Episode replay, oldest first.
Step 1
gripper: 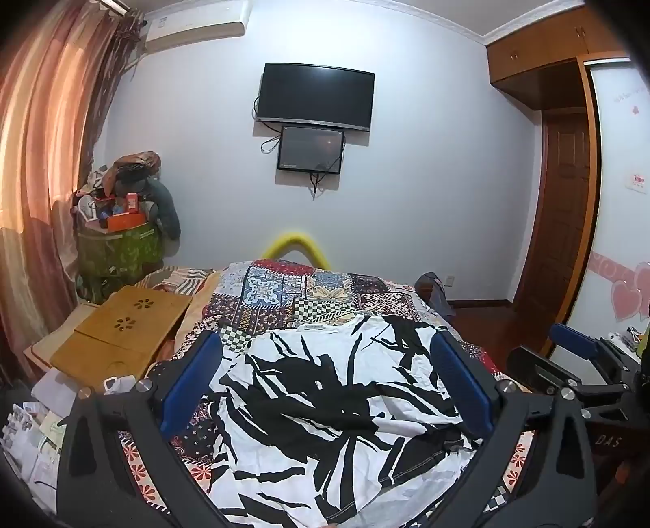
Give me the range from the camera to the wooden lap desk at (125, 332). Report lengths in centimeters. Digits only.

54.5

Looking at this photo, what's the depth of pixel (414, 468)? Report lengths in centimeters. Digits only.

22.1

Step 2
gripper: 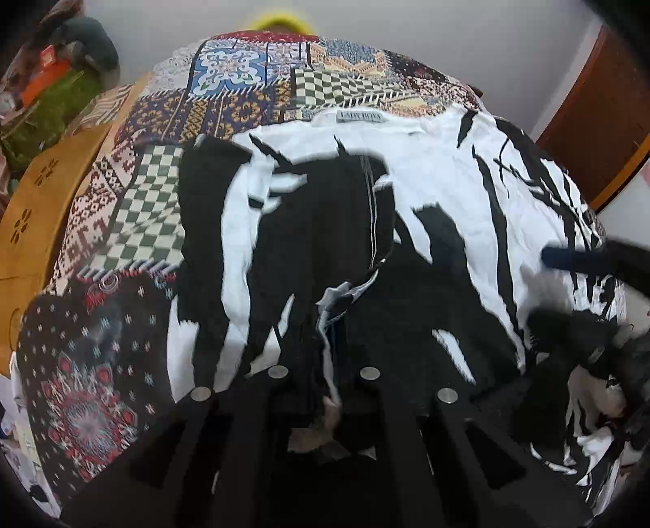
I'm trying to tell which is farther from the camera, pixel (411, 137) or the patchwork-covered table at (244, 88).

patchwork-covered table at (244, 88)

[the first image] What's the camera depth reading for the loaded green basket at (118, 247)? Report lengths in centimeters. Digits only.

112.3

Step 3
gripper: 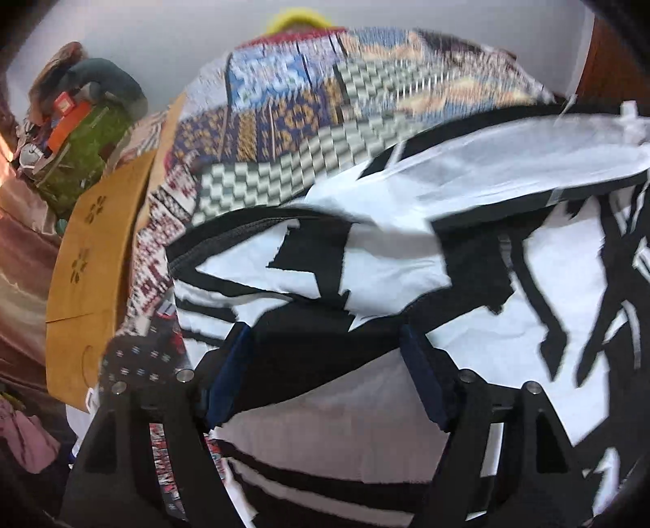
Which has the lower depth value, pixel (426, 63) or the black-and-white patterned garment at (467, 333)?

black-and-white patterned garment at (467, 333)

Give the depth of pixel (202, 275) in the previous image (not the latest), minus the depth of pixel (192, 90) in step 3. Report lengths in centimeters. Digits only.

-21.9

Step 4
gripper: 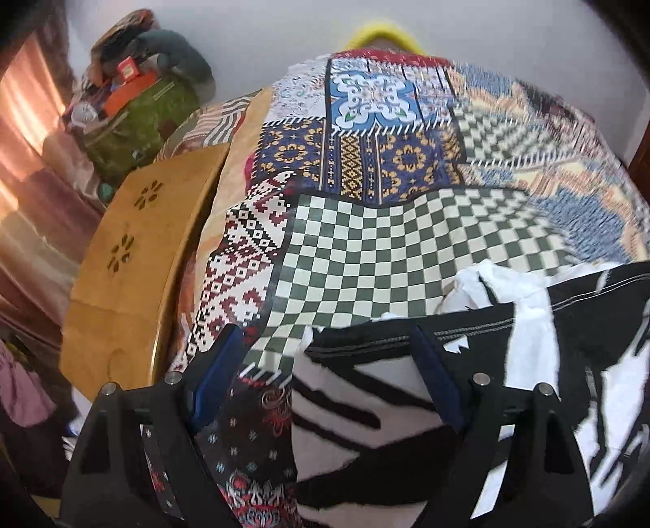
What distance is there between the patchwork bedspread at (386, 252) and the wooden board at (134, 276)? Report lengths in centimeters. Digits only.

36.0

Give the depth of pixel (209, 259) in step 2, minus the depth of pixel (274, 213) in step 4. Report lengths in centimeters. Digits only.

-13.4

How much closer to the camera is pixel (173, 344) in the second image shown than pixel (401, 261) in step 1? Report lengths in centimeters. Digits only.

174.3

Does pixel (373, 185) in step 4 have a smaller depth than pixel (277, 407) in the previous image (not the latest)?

No.

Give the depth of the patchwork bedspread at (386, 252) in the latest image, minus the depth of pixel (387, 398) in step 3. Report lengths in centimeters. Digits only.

13.5

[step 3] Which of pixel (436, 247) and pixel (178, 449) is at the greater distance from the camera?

pixel (436, 247)

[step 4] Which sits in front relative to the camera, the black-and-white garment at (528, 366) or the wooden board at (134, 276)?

black-and-white garment

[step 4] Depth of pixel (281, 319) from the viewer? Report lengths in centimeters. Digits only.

21.0

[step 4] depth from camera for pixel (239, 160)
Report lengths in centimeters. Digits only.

33.6

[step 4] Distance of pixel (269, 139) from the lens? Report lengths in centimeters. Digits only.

31.6

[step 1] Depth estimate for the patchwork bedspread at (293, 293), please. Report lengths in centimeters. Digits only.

84.7

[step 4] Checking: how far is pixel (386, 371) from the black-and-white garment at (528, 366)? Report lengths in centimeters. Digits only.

8.5

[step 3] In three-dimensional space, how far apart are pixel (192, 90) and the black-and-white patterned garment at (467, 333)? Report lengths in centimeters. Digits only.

54.1

